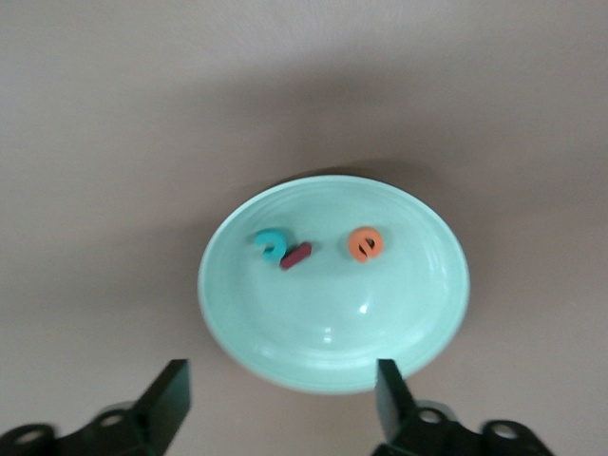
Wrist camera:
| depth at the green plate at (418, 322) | 0.30 metres |
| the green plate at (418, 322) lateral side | right |
